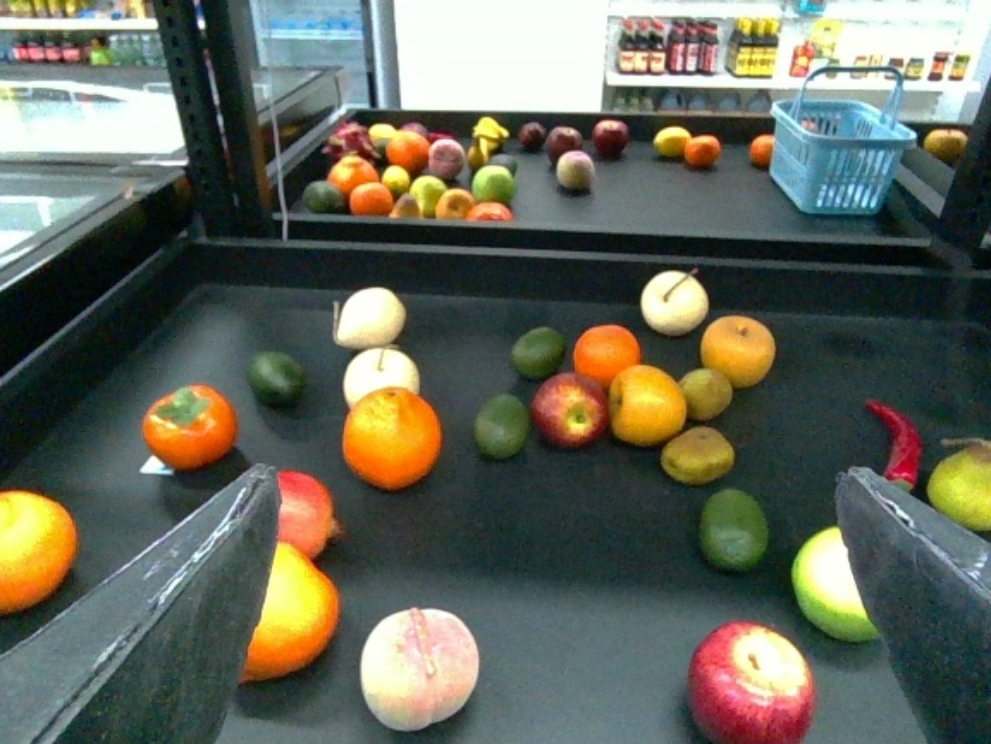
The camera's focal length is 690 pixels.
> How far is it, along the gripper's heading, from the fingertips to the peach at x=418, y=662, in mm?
About 226 mm, forward only.
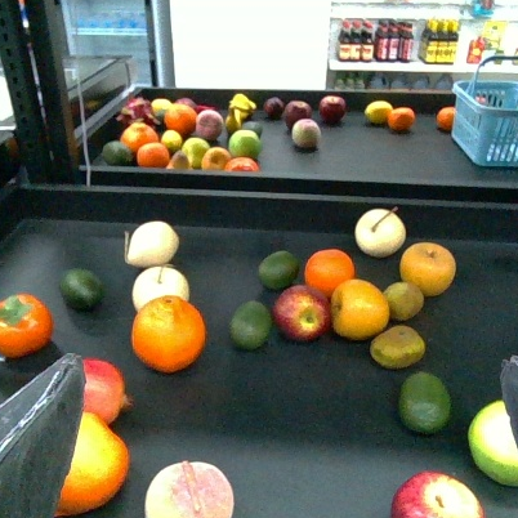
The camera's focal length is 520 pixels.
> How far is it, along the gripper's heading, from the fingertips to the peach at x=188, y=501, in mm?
About 227 mm, forward only.
